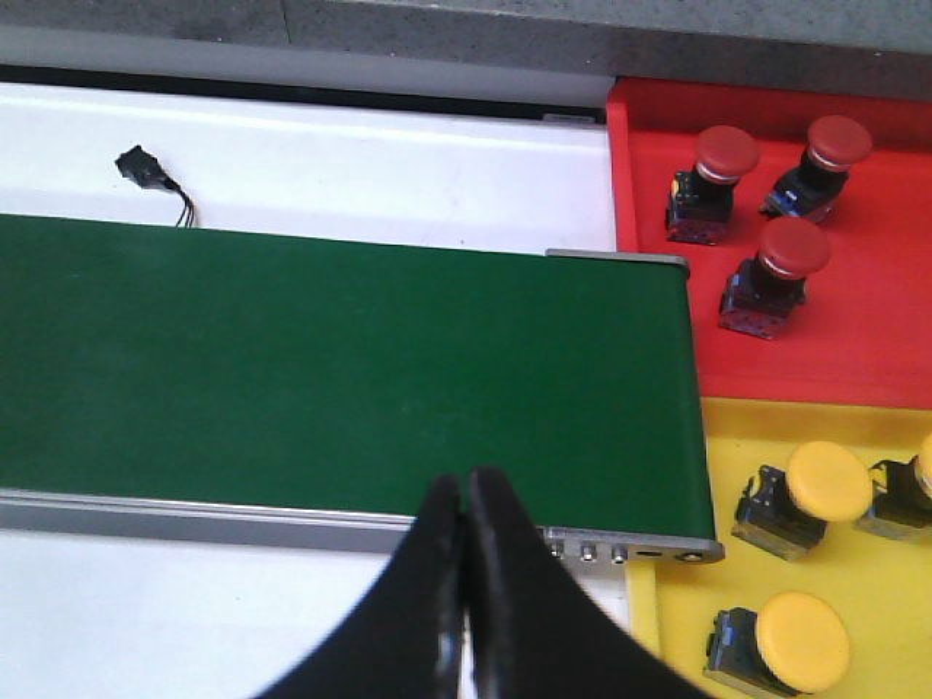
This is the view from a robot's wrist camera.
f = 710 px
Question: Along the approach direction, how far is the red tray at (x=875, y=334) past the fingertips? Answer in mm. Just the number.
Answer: 318

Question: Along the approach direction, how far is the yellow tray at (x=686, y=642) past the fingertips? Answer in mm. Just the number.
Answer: 176

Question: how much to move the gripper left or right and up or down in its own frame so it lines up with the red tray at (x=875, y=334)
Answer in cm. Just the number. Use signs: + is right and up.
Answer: 25.7, -8.7

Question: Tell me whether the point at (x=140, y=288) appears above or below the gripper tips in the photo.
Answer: above

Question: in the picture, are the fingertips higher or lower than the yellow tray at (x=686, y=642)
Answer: higher

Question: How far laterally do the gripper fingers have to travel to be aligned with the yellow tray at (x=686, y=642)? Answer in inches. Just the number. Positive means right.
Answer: 4.2

